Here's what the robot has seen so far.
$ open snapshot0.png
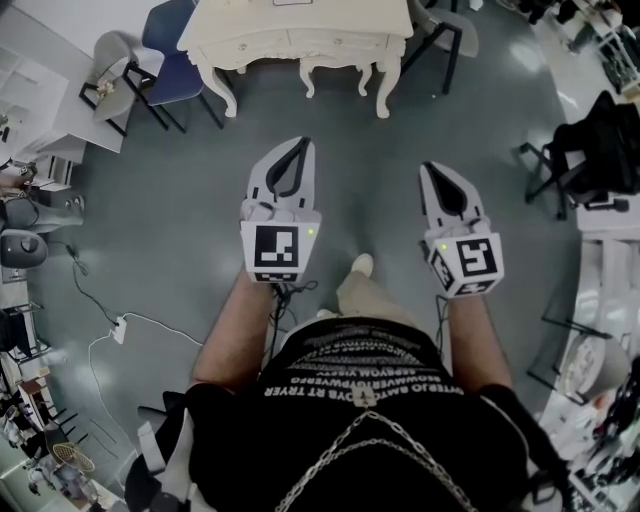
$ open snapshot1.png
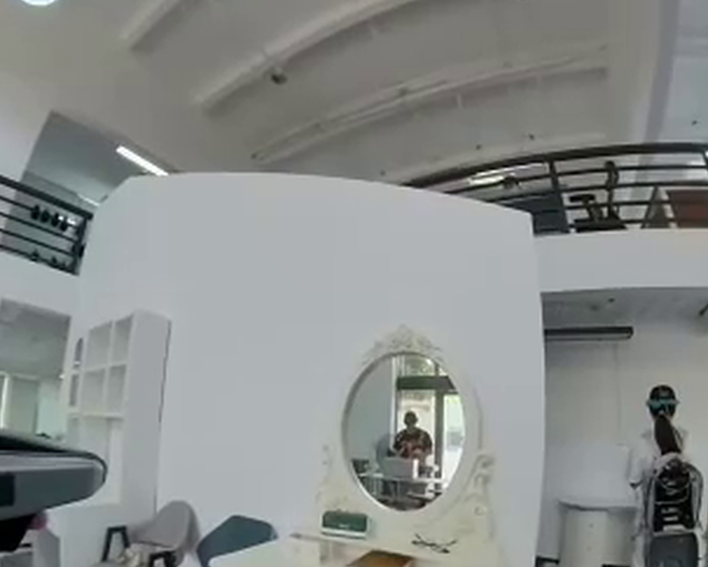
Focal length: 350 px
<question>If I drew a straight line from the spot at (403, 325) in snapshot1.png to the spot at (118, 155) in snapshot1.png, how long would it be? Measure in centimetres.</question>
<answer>I'd say 513 cm.</answer>
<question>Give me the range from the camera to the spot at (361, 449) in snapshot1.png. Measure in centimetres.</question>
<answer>That's 123 cm.</answer>
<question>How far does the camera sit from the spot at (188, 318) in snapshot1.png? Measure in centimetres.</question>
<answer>The camera is 201 cm from the spot at (188, 318) in snapshot1.png.</answer>
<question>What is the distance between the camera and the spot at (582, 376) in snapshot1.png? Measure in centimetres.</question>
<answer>Approximately 314 cm.</answer>
